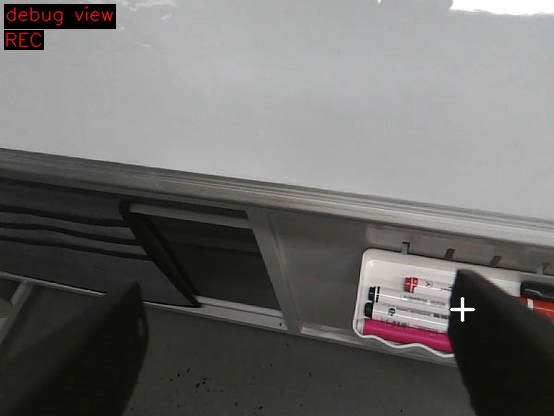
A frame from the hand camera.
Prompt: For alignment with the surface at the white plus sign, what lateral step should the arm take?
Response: Right by 38 mm.

